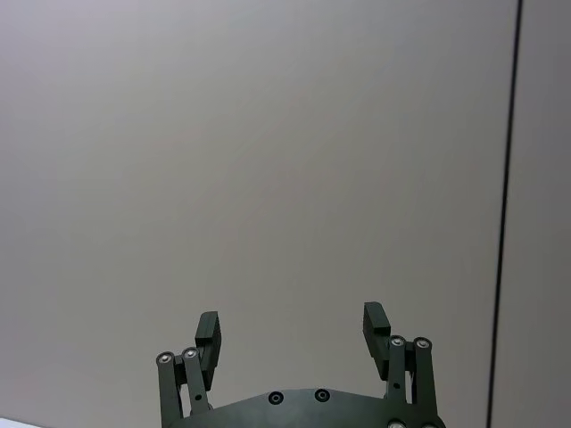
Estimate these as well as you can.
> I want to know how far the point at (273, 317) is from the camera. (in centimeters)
46 centimeters
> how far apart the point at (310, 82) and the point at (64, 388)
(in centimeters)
58 centimeters
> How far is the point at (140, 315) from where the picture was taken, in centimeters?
50 centimeters
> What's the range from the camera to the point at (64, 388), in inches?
21 inches
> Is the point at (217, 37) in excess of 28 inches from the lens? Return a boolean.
false
